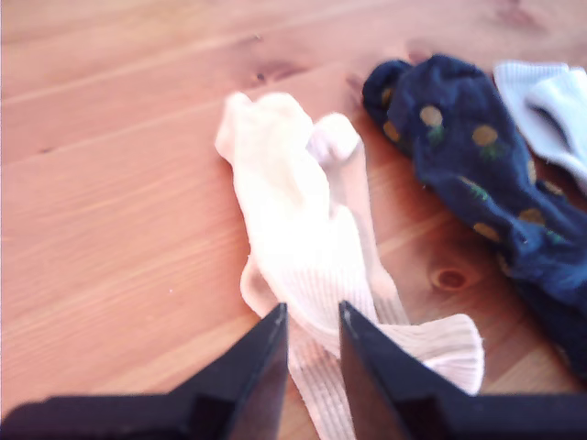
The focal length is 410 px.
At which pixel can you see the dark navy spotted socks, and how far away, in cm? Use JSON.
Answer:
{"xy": [459, 155], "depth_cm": 24.9}

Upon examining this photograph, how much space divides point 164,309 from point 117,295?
0.94 inches

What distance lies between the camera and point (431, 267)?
24.3 cm

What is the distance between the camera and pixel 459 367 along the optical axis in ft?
0.56

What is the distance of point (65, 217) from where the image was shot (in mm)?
221

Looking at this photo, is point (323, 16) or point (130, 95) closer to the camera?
point (130, 95)

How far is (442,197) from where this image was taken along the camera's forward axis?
0.781ft

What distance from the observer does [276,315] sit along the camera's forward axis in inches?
4.68

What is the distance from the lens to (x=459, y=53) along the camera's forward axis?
13.53 inches

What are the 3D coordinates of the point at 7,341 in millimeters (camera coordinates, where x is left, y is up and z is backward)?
(132, -53, -188)

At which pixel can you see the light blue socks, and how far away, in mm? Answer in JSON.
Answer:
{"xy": [550, 100], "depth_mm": 300}

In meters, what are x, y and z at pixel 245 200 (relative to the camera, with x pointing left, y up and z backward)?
(0.026, 0.012, -0.201)

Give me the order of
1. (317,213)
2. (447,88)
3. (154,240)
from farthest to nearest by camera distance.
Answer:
(447,88) > (154,240) > (317,213)

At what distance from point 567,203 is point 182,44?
26.8 centimetres

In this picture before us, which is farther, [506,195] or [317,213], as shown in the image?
[506,195]

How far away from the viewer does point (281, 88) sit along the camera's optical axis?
0.957ft

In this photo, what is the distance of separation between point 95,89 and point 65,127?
0.04 meters

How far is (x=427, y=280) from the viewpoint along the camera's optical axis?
23.9cm

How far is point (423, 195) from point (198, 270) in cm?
14.8
